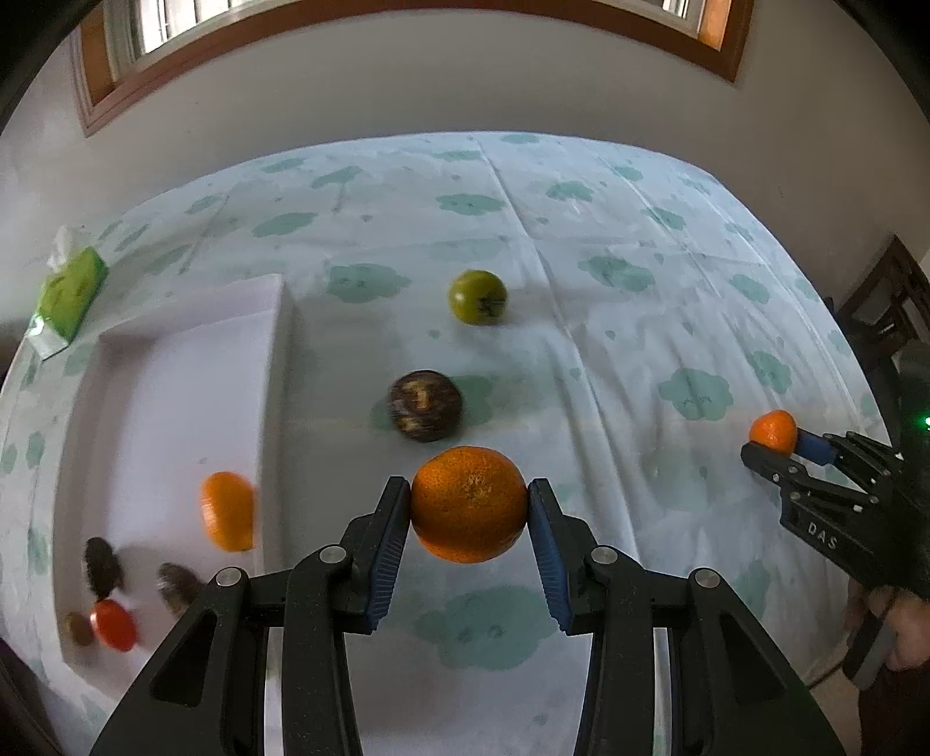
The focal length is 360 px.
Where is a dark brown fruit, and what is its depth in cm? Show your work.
Position in the image: (426, 406)
Edges: (389, 412), (462, 399)
Span in the image = sqrt((462 - 389)**2 + (412 - 399)**2) = 74 px
Actual span ~ 3.9 cm
Distance = focal length * actual span / span in the image = 360 * 3.9 / 74 = 19.0 cm
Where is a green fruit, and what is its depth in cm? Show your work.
Position in the image: (478, 297)
Edges: (447, 298), (507, 298)
Span in the image = 507 - 447 = 60 px
Actual span ~ 3.7 cm
Distance = focal length * actual span / span in the image = 360 * 3.7 / 60 = 22.2 cm
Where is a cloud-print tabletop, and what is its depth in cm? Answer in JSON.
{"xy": [640, 326], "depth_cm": 24.3}
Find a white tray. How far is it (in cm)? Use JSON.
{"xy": [175, 407], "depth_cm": 18.9}
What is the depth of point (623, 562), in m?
0.07
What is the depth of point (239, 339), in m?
0.22
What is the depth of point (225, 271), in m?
0.26
